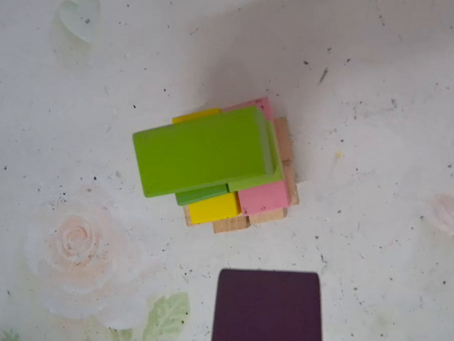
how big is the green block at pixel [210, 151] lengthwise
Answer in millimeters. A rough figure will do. roughly 63mm
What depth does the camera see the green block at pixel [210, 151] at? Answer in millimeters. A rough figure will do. roughly 153mm
